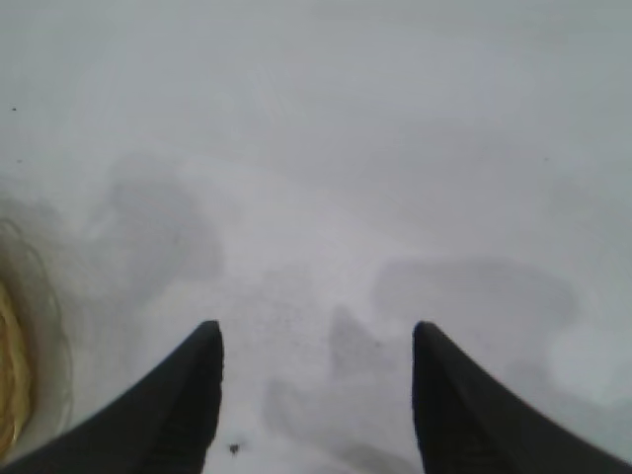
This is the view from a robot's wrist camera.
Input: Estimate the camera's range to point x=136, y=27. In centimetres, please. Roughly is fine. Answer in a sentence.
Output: I'd say 32 cm.
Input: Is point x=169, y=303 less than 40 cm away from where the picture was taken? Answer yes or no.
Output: Yes.
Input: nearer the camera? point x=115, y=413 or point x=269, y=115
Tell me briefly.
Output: Looks like point x=115, y=413.
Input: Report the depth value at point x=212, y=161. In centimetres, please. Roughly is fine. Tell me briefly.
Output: Looks like 28 cm.
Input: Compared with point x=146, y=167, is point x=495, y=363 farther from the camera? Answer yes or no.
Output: No.
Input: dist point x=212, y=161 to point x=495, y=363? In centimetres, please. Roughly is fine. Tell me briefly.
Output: Around 18 cm, point to point.
